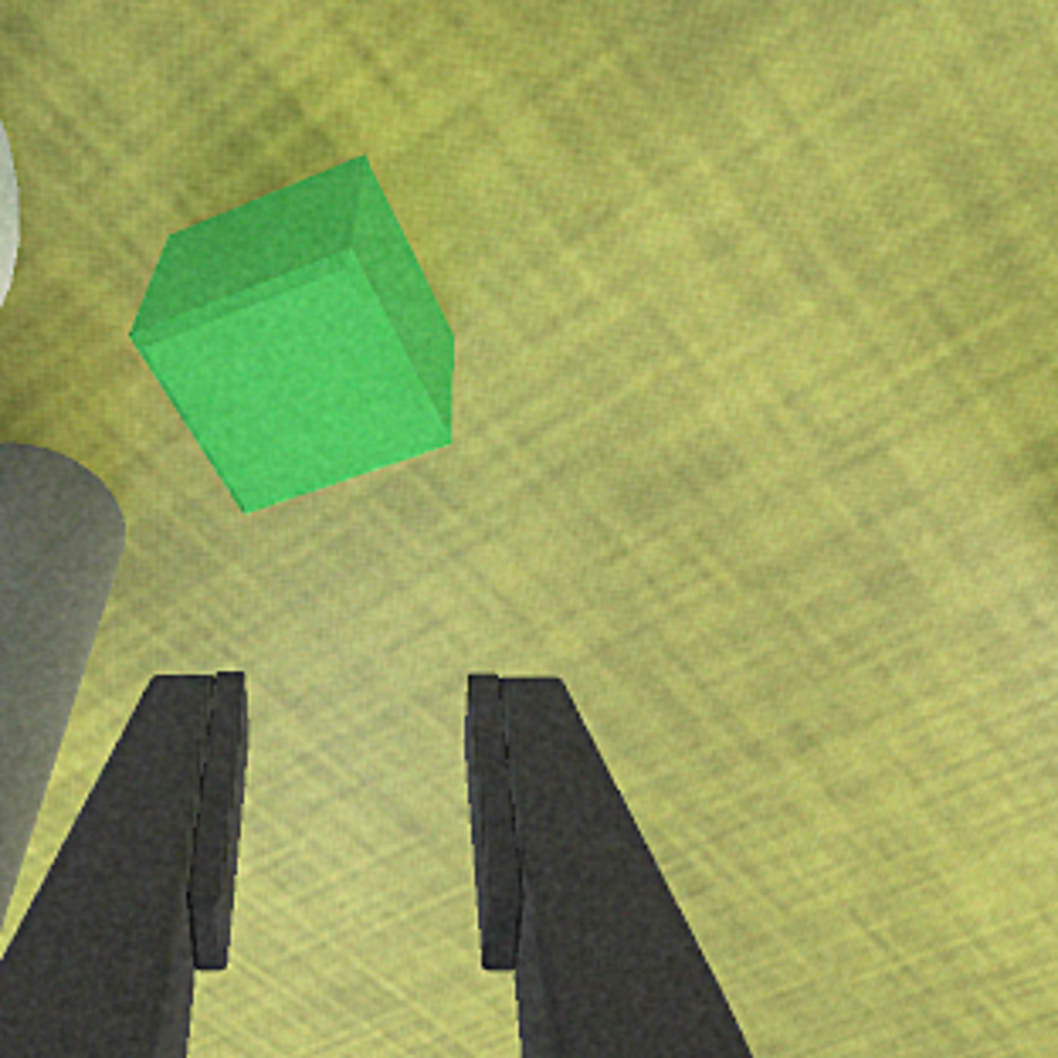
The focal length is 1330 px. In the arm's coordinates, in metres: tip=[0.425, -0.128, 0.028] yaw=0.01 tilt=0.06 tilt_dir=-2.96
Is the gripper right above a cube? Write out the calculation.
Cube: pixel (300, 340)
Going straight down, the gripper lands at: (385, 364)
Gap right in the image ≈ -0.008 m
Gap up in the image ≈ 0.018 m
Image right, in the arm's axes = (cos(yaw), sin(yaw)) = (cos(0.01), sin(0.01)) = (1.000, 0.010)
Image up, in the arm's axes = (-sin(yaw), cos(yaw)) = (-0.010, 1.000)
Move = gap right × image right + gap up × image up = -0.008 × (1.000, 0.010) + 0.018 × (-0.010, 1.000) = (-0.008, 0.018) m
New position = tip + move = (0.425, -0.128) + (-0.008, 0.018) = (0.417, -0.110) m
Distance to move = √((-0.008)² + 0.018²) = 0.01970 m
Lined up (within 0.02 m)? 0.01970 < 0.02, so yes
